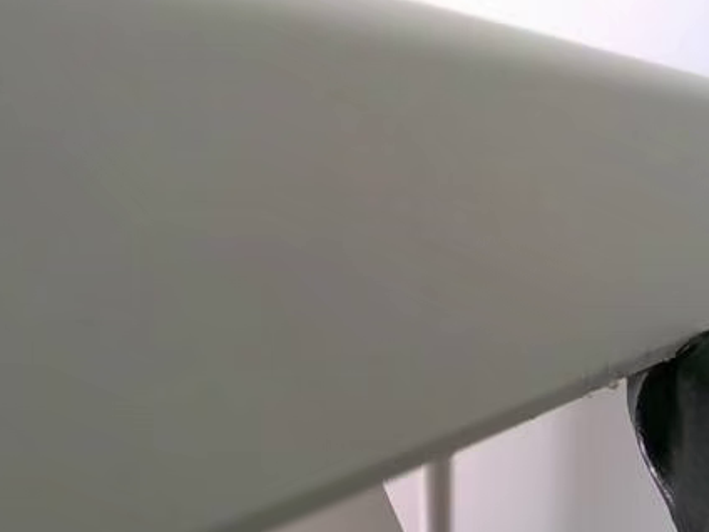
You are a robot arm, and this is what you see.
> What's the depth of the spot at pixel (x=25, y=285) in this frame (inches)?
2.2 in.
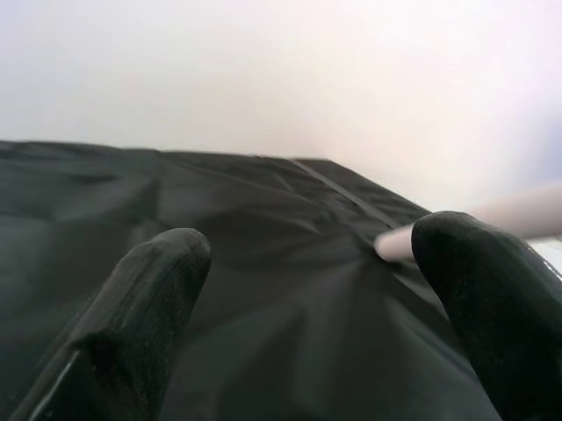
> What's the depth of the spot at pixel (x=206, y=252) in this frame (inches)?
4.0 in.
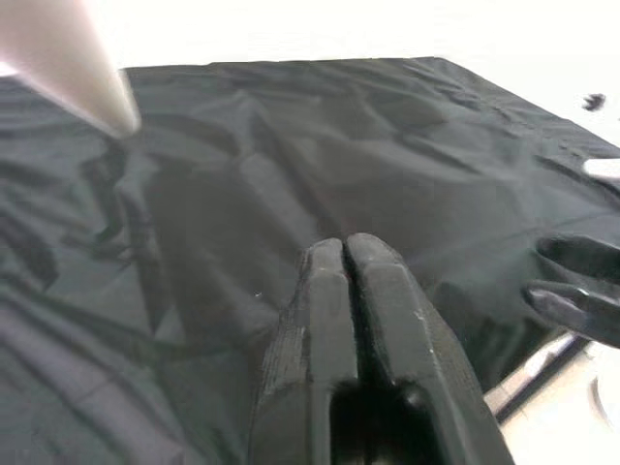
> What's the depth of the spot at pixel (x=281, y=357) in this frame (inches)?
2.4 in.
